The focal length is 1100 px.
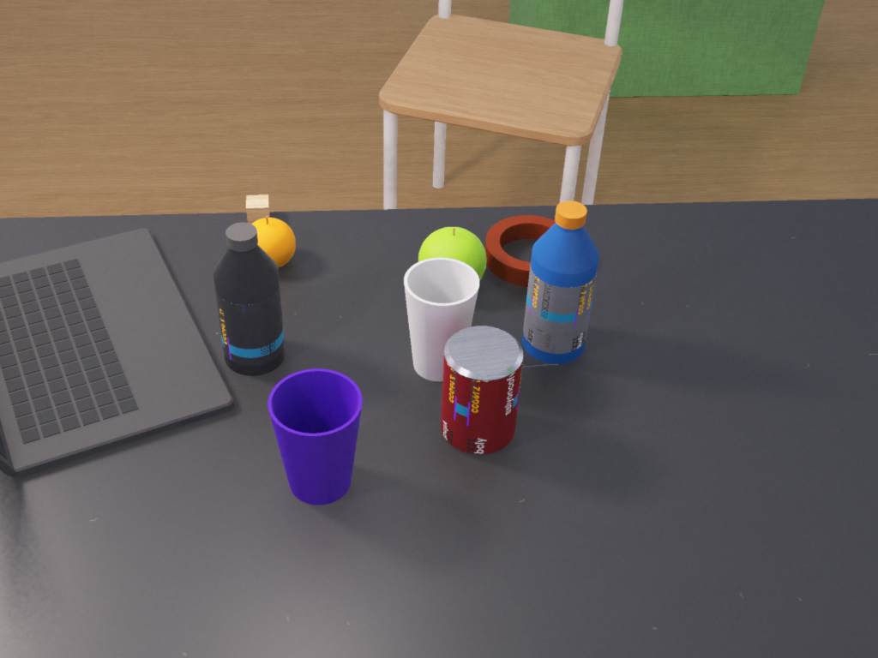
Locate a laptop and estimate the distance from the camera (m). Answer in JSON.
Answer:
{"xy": [97, 353], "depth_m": 1.147}

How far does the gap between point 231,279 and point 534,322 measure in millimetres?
316

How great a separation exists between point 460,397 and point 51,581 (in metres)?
0.395

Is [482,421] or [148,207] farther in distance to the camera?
[148,207]

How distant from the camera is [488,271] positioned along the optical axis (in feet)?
4.228

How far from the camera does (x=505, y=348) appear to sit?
1028mm

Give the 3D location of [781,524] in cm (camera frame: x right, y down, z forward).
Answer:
(31.8, 18.2, 102.2)

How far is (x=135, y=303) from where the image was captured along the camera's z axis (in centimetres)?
120.8

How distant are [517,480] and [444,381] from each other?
0.388ft

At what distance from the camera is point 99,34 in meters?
3.331

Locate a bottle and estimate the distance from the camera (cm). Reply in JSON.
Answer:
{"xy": [249, 304], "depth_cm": 108.2}

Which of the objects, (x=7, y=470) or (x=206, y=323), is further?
(x=206, y=323)

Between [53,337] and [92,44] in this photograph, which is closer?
[53,337]

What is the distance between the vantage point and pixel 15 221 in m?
1.332

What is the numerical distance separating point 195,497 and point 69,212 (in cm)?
181.7

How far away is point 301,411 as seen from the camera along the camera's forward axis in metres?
1.021

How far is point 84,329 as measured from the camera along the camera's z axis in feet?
3.846

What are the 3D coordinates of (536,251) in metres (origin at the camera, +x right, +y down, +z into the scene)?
(0.098, -0.078, 1.109)

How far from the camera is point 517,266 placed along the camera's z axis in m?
1.259
